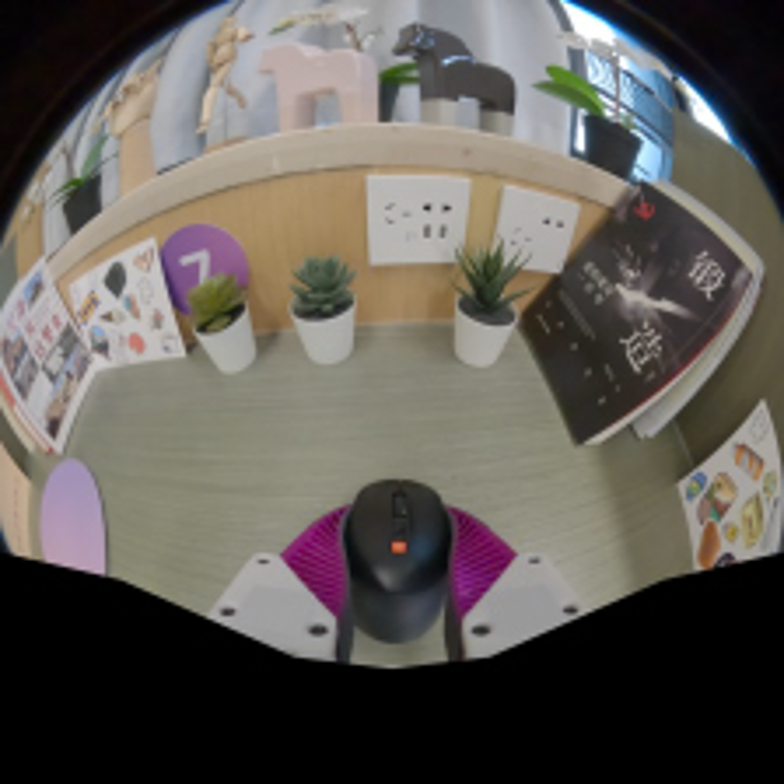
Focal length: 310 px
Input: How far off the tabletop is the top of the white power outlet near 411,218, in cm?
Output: It reaches 15.9 cm.
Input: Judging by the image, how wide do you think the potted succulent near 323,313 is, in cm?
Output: Maybe 5.7 cm.
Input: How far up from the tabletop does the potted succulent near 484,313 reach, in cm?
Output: I'd say 10.6 cm.
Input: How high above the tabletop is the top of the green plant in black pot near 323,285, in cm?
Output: It reaches 9.4 cm.
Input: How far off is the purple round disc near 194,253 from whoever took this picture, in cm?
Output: It's roughly 23.5 cm from the lens.
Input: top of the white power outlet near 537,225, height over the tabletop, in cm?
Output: Its top is 15.5 cm up.
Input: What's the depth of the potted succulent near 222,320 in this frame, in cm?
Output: 24.9 cm from the camera.
